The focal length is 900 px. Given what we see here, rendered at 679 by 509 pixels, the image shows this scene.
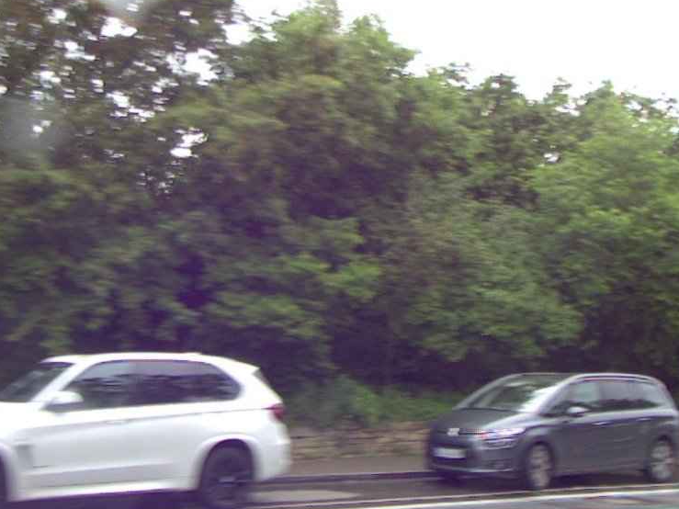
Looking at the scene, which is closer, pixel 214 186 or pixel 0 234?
pixel 0 234

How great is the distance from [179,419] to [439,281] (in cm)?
918

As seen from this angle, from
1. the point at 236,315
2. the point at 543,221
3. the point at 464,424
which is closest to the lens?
the point at 464,424

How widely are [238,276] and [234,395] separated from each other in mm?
5550

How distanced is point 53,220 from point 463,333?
815 centimetres

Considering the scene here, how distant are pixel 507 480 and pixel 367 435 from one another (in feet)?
12.1

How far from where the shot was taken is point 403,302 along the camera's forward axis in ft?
59.0

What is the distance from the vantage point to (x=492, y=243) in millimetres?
18956

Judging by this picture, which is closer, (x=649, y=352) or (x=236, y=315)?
(x=236, y=315)

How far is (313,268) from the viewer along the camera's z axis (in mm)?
15599

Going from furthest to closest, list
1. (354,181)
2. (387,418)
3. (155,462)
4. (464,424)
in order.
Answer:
(354,181) → (387,418) → (464,424) → (155,462)

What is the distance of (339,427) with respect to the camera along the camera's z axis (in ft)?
53.4

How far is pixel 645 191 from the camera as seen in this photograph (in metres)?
18.9

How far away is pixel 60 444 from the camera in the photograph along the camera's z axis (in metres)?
8.82

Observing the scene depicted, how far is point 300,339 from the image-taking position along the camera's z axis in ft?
53.4

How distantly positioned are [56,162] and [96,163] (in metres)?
1.33

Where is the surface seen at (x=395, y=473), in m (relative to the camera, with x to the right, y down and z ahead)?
(0.85, 3.22, 13.92)

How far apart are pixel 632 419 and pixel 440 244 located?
16.0 feet

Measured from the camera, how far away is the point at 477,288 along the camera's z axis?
1820 cm

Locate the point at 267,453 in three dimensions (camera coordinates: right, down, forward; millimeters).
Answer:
(-832, 2231, 10449)

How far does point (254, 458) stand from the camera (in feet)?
33.8

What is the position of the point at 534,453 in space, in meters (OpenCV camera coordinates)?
(2.71, 2.72, 13.17)

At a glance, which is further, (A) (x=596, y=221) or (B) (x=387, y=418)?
(A) (x=596, y=221)
